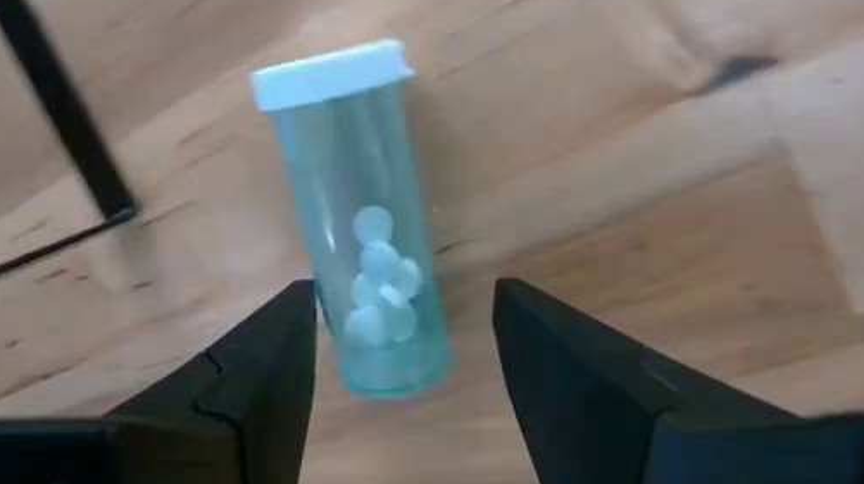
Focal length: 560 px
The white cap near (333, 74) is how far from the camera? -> 0.095 meters
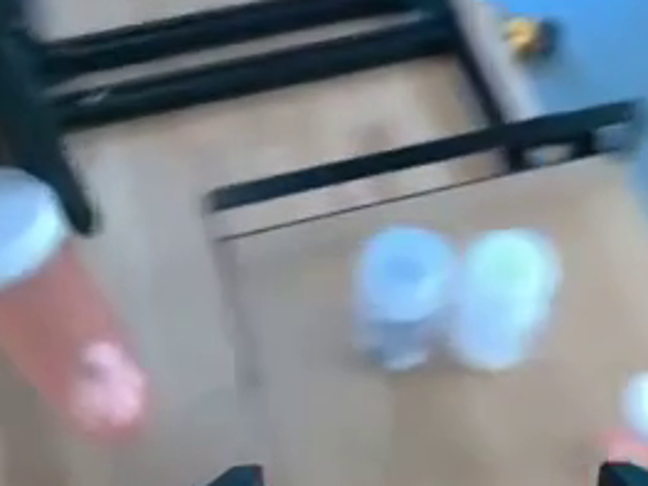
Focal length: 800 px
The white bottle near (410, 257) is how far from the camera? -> 0.291 meters
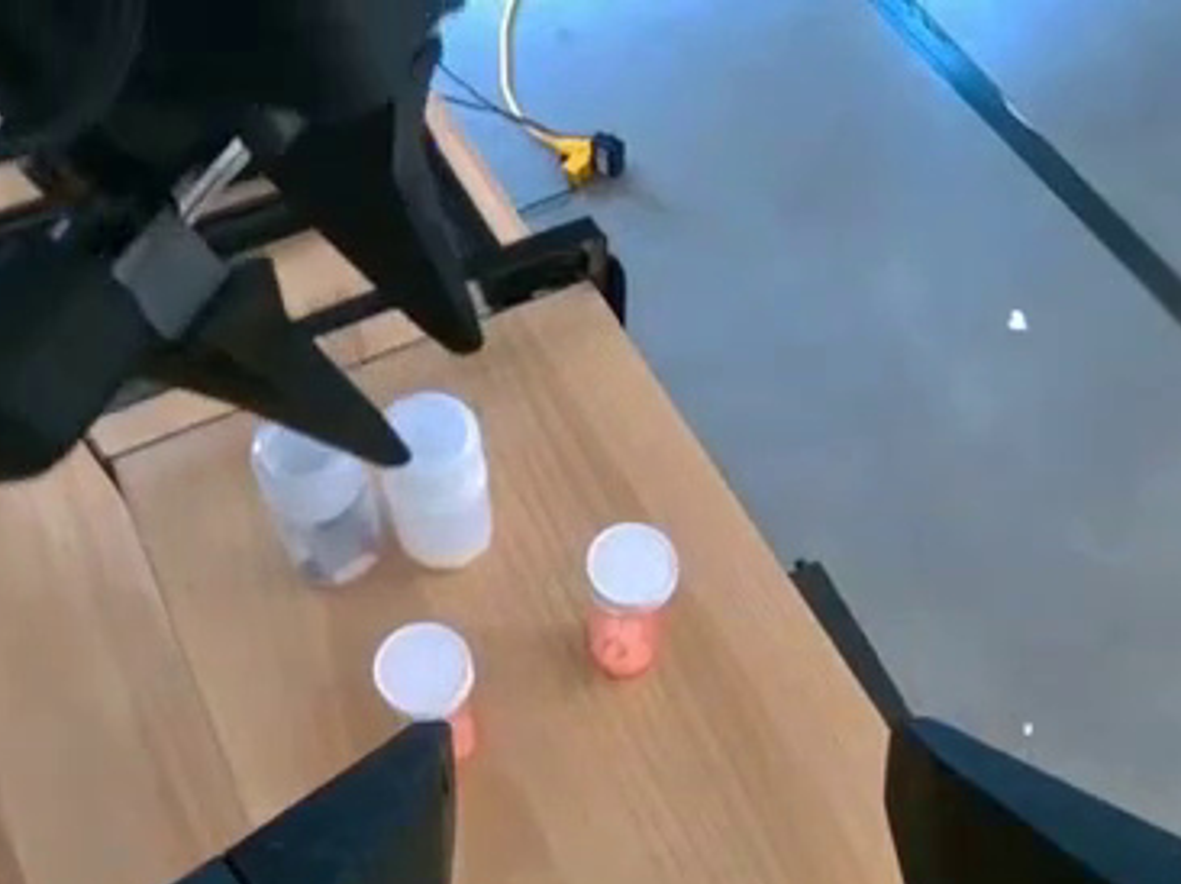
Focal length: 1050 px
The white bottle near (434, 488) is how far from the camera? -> 0.332 meters
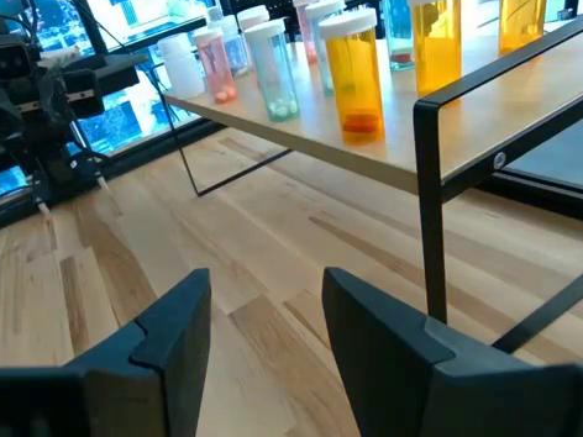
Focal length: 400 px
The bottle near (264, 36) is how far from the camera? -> 0.254 meters
